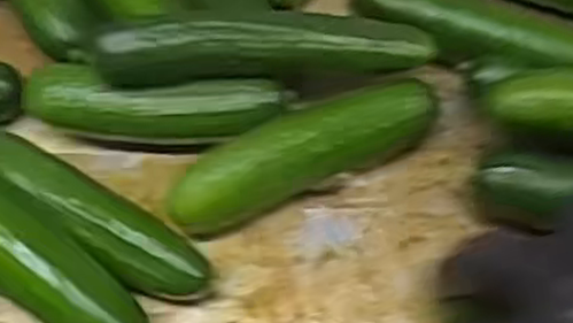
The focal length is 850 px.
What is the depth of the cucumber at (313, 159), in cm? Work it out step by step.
Edge pixels: (165, 210), (435, 93)
Actual size ≈ 13.1 cm
Apparent size = √((435 - 165)² + (210 - 93)²) = 294 px
Depth = focal length × actual size / apparent size = 850 × 13.1 / 294 = 37.9 cm
